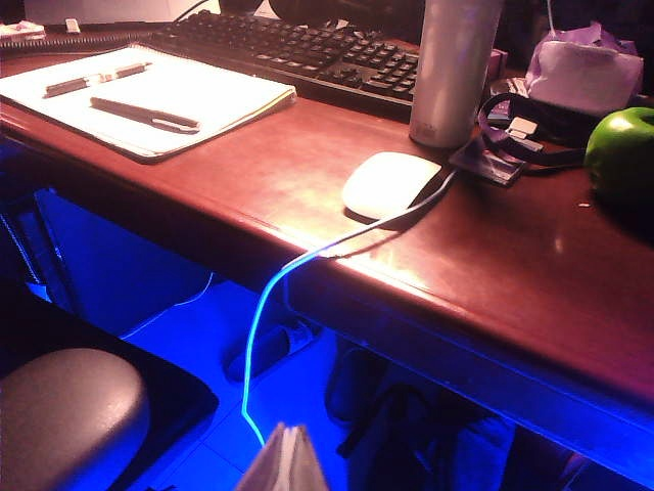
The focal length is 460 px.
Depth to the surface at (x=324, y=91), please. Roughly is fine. ~0.56 m.
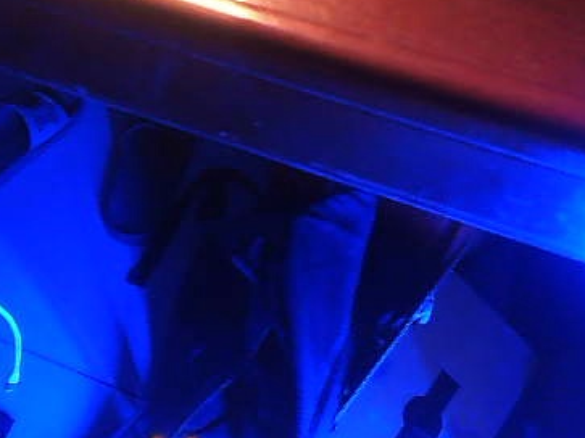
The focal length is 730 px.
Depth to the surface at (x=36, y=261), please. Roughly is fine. ~1.09 m.
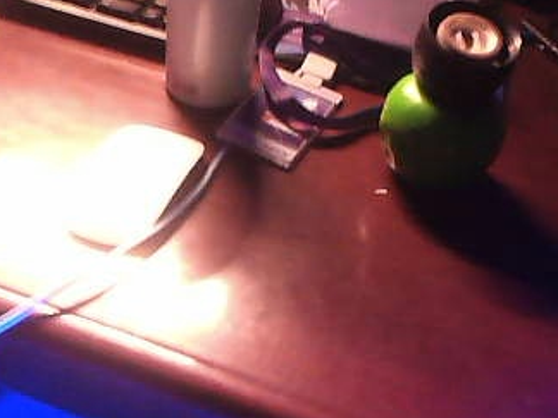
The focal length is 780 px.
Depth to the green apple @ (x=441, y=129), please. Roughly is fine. ~0.48 m.
